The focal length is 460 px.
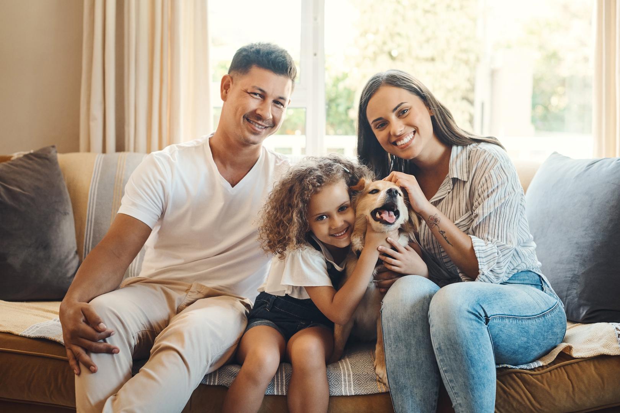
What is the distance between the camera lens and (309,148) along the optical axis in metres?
2.73

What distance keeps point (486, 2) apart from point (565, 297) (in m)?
2.77

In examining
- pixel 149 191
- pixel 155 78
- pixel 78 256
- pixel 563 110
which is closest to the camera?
pixel 149 191

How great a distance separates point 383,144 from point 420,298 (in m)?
0.57

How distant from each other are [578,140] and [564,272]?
208cm

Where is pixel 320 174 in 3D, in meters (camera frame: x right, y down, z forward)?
(0.03, -0.10, 1.42)

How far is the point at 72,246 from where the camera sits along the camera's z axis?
6.27 feet

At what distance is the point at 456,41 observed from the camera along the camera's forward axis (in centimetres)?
404

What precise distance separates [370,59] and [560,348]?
125 inches

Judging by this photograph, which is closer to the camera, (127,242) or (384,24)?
(127,242)

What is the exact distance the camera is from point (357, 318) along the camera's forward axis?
1.46 metres

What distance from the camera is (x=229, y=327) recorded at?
4.47 ft

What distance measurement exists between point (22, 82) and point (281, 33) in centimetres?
145

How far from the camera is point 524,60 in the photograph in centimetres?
365

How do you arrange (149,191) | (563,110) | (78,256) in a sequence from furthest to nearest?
1. (563,110)
2. (78,256)
3. (149,191)

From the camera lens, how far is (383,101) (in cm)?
154

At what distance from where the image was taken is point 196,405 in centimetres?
130

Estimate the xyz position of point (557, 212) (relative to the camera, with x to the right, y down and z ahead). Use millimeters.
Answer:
(939, 21, 1750)

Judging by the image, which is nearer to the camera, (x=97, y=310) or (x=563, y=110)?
(x=97, y=310)

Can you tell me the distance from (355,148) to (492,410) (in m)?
1.03

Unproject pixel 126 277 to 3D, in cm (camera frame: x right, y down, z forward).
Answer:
(-77, 30, 194)

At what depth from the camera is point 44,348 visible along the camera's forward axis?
4.52ft

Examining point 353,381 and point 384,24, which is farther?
point 384,24
